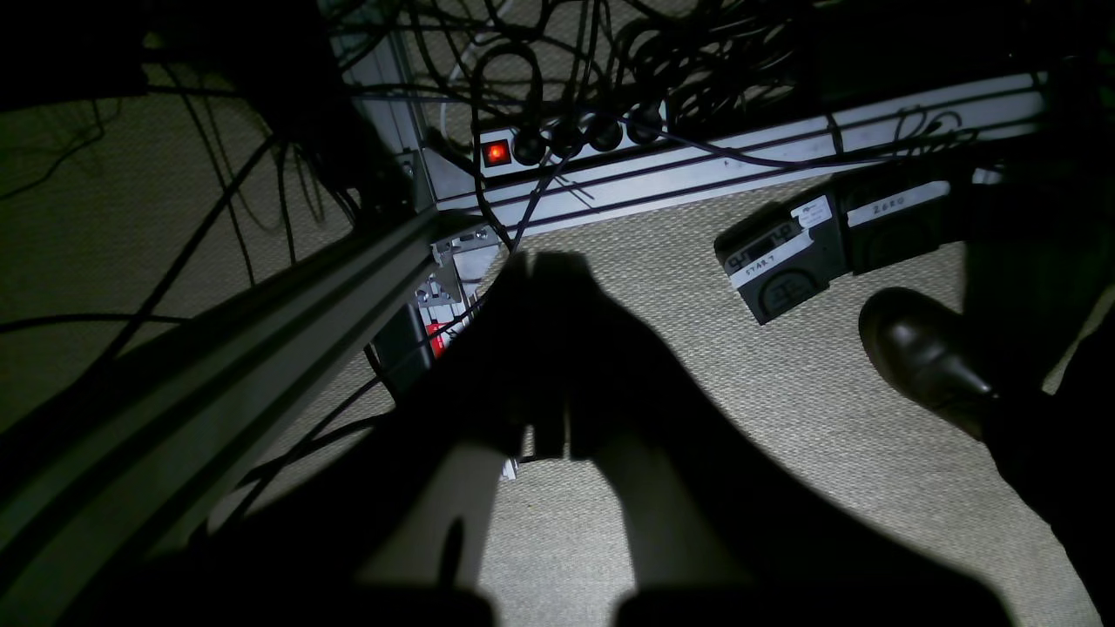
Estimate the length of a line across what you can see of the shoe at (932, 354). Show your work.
Physical size ~ 12.9 cm
Edges: (907, 398), (957, 314)
Size in pixels = sqrt((957 - 907)**2 + (398 - 314)**2) = 98 px
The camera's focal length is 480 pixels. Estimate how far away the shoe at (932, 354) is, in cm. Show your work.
Distance from the camera = focal length * physical size / size in pixels = 480 * 12.9 / 98 = 63.2 cm
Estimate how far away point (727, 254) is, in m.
0.599
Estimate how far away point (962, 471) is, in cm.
80.3
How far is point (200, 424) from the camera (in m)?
0.210
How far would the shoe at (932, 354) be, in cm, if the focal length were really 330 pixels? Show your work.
Distance from the camera = focal length * physical size / size in pixels = 330 * 12.9 / 98 = 43.4 cm
